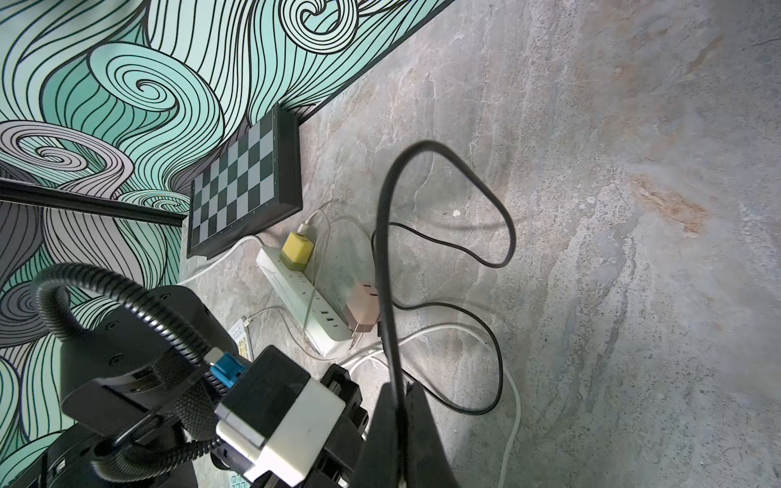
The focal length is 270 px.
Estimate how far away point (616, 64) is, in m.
0.237
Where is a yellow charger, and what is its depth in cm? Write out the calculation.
Pixel: (297, 250)
Opposite edges: (289, 268), (304, 235)
Apparent span = √((304 − 289)² + (268 − 235)²) = 36 px
Real span ≈ 5.3 cm
Distance from the camera = focal length × real span ÷ apparent span = 270 × 5.3 ÷ 36 = 39.8 cm
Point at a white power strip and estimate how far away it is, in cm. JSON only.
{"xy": [305, 291], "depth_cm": 39.1}
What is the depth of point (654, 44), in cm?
22.4
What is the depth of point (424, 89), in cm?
34.7
